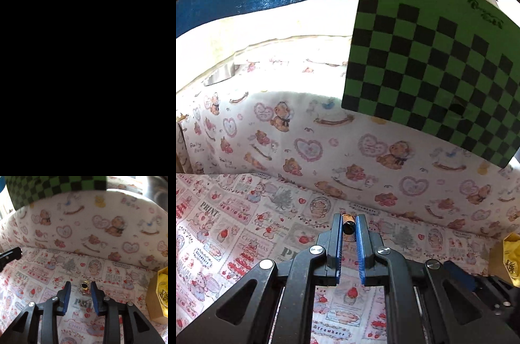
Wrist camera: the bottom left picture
[request] If I'm looking through this camera, how far away is pixel (24,249), in centimeters?
[reply] 21.8cm
[request] If I'm looking through this camera, how far away is the black stone @ (84,286), in centimeters?
[reply] 13.8cm
[request] If I'm looking through this camera, how far away is pixel (100,298), in centimeters?
[reply] 7.9cm
[request] If I'm looking through this camera, how far away is pixel (15,256), in centimeters?
[reply] 9.2cm
[request] If I'm looking through this camera, how far away is pixel (112,235), in centimeters?
[reply] 12.3cm
[request] If I'm looking through this camera, how far away is pixel (86,269), in centimeters?
[reply] 16.2cm
